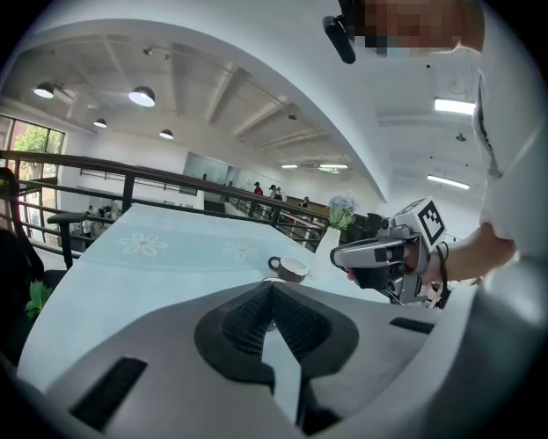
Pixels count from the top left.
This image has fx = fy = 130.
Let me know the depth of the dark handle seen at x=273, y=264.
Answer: The camera is 0.458 meters from the dark handle seen at x=273, y=264.
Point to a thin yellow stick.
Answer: I can't find the thin yellow stick in this picture.
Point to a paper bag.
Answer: I can't spot any paper bag.
